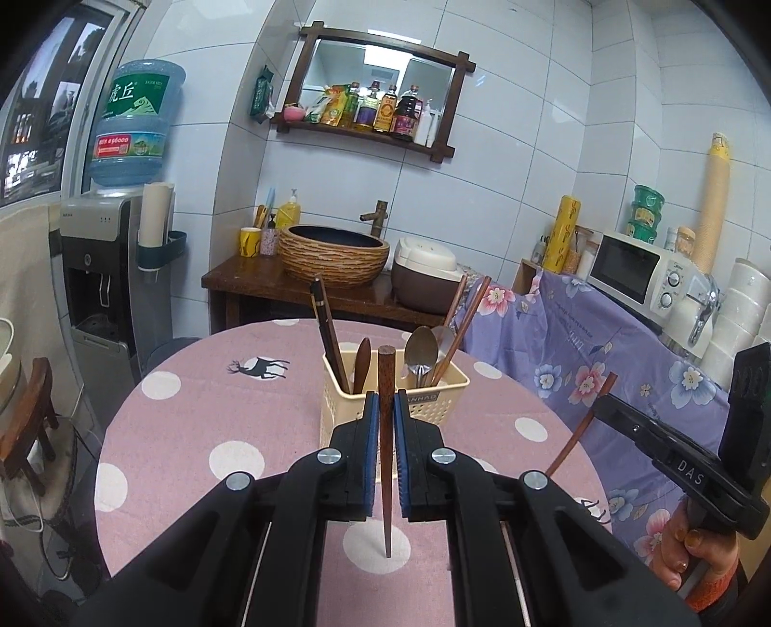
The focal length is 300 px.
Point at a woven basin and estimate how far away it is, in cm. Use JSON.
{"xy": [349, 260], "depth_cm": 85.4}
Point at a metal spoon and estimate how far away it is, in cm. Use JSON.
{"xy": [421, 349], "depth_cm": 32.2}
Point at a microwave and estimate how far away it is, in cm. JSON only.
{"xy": [619, 262], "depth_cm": 83.7}
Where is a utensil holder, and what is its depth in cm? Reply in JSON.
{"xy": [432, 405], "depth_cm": 28.8}
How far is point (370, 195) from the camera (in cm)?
116.2
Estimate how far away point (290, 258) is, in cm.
87.1
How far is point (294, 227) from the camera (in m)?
0.993
